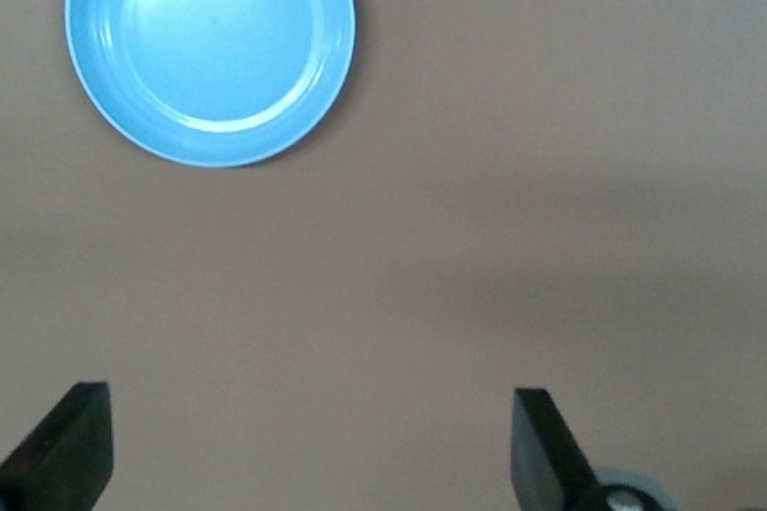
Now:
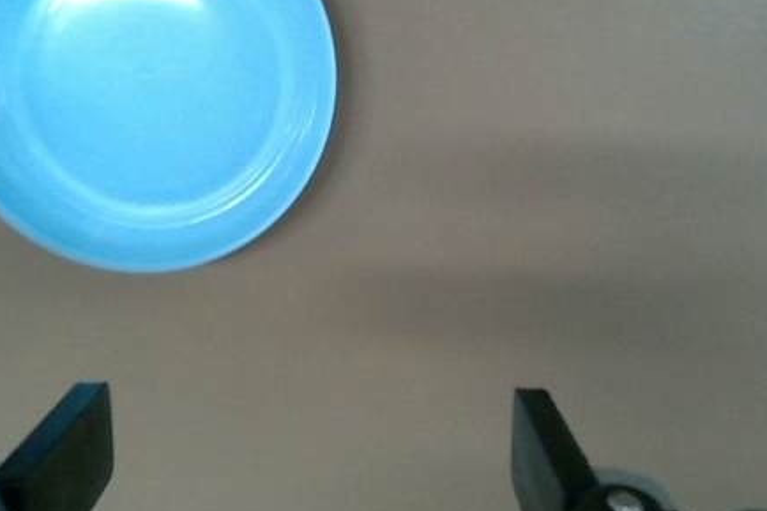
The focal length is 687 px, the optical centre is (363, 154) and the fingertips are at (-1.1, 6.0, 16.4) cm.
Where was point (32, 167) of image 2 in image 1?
[131, 91]
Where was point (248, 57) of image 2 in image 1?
[289, 11]
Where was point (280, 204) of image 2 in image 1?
[311, 119]
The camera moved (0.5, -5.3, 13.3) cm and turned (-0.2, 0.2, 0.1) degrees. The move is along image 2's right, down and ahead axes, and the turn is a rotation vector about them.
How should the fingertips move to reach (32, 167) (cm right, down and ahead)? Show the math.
In image 1: (131, 91)
Lens distortion: small
With the camera's turn undone = (131, 91) rotated by (0.2, -0.2, -0.1) degrees = (128, 89)
Disparity in x = 128 - 32 = 96 px
Pixels from centre = 128 - 363 = -235 px
Depth = (focal length · move right - pixels from centre · move ahead) / disparity = (687 · 0.5 - (-235) · 13.3) / 96 = (343.5 - (-3125.5)) / 96 = 3469 / 96 = 36.1 cm
Right of the camera = (x - centre x) · depth / focal length = (32 - 363) · 36.1 / 687 = -17.4 cm
Down from the camera = (y - centre y) · depth / focal length = (167 - 154) · 36.1 / 687 = 0.7 cm
From the fingertips = (right, down, depth) - fingertips = (-17.4, 0.7, 36.1) - (-1.1, 6.0, 16.4) = (-16.3, -5.3, 19.7) cm
Would closing now pinch that exact spot? no
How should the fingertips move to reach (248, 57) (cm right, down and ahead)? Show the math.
In image 1: (289, 11)
Lens distortion: small
With the camera's turn undone = (289, 11) rotated by (0.2, -0.2, -0.1) degrees = (286, 9)
Disparity in y = 9 - 57 = -48 px
Pixels from centre = 9 - 154 = -145 px
Depth = (focal length · move down - pixels from centre · move ahead) / disparity = (687 · (-5.3) - (-145) · 13.3) / (-48) = (-3641.1 - (-1928.5)) / (-48) = -1712.6 / (-48) = 35.7 cm
Right of the camera = (x - centre x) · depth / focal length = (248 - 363) · 35.7 / 687 = -6.0 cm
Down from the camera = (y - centre y) · depth / focal length = (57 - 154) · 35.7 / 687 = -5.0 cm
From the fingertips = (right, down, depth) - fingertips = (-6.0, -5.0, 35.7) - (-1.1, 6.0, 16.4) = (-4.9, -11.0, 19.3) cm
Would closing now pinch that exact spot? no
